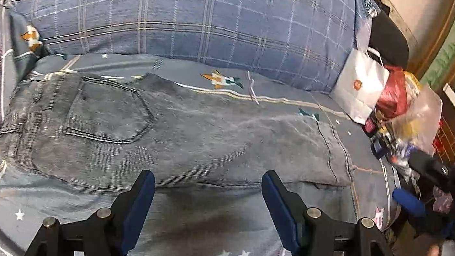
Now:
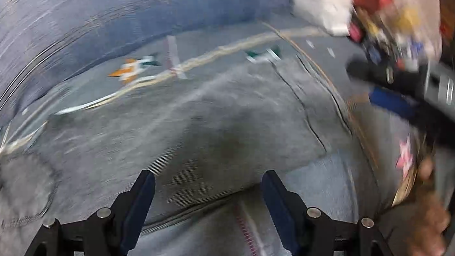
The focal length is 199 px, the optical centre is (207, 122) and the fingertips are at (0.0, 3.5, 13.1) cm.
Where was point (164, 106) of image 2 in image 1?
[248, 116]
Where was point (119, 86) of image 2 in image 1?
[210, 86]
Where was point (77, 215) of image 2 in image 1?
[168, 156]
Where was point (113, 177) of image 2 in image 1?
[208, 143]
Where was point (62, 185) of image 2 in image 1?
[156, 129]
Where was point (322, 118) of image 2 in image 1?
[337, 164]
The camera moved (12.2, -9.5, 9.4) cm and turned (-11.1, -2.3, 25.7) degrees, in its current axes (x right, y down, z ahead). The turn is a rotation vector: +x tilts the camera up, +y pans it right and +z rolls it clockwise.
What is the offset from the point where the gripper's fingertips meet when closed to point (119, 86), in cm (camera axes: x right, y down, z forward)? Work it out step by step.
Match in image 1: (210, 86)
Lens distortion: too large to triangulate
Estimated depth ~ 32.0 cm
Right of the camera ~ -15.4 cm
Down from the camera ~ -6.3 cm
From the fingertips = (right, down, depth) - fingertips = (-15.4, -6.3, 32.0) - (0.0, 3.5, 13.1) = (-15.4, -9.8, 18.9) cm
Between the fingers? no
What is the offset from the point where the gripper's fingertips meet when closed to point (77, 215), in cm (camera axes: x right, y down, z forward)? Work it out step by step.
Match in image 1: (168, 156)
Lens distortion: too large to triangulate
Estimated depth ~ 17.5 cm
Right of the camera ~ -14.9 cm
Down from the camera ~ 10.6 cm
From the fingertips = (right, down, depth) - fingertips = (-14.9, 10.6, 17.5) - (0.0, 3.5, 13.1) = (-14.9, 7.1, 4.4) cm
Between the fingers? no
